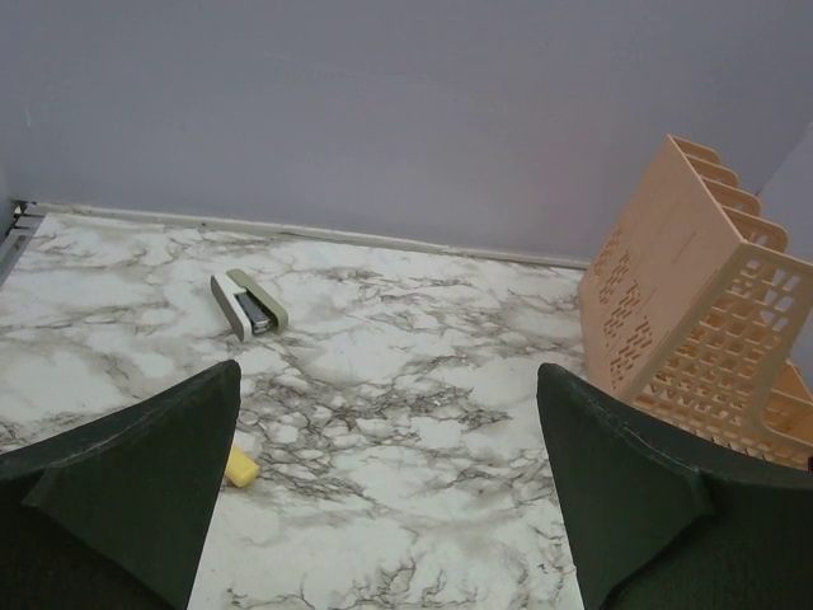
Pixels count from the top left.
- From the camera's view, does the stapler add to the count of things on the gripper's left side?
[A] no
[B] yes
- [B]
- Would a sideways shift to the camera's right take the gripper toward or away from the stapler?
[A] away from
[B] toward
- [A]
